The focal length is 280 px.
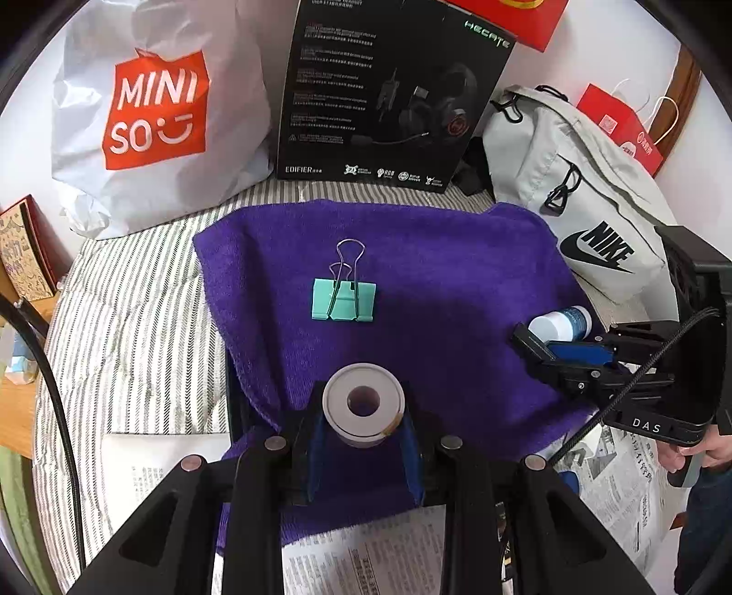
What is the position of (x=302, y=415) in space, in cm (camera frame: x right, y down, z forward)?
(-2.1, 3.5, 9.5)

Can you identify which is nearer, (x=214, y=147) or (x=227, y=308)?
(x=227, y=308)

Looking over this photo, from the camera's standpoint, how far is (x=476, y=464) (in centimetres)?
6.6

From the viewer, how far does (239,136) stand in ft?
0.60

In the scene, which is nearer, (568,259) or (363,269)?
(363,269)

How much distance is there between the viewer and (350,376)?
10.2 centimetres

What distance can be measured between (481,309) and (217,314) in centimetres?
20.2

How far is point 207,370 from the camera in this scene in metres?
0.16

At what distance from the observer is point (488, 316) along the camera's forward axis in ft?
0.73

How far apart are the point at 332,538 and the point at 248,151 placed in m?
0.31

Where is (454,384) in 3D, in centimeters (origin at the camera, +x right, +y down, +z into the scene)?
(6.4, 4.6, 18.3)

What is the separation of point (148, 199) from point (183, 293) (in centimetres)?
9.2

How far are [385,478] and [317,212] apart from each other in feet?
0.62

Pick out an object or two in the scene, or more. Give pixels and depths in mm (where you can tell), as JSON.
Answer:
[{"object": "Miniso bag", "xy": [155, 120]}, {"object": "purple towel", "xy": [435, 274], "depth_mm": 235}, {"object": "white Nike bag", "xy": [585, 215], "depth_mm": 245}, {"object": "black headset box", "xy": [388, 91], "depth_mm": 203}, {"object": "white tape roll", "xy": [363, 402], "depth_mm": 106}, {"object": "teal binder clip", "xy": [343, 300], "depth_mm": 185}]

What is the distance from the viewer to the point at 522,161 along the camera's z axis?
26.2cm

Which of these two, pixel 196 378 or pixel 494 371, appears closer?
pixel 196 378

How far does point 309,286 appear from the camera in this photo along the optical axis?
0.657ft

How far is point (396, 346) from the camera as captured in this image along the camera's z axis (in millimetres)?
190
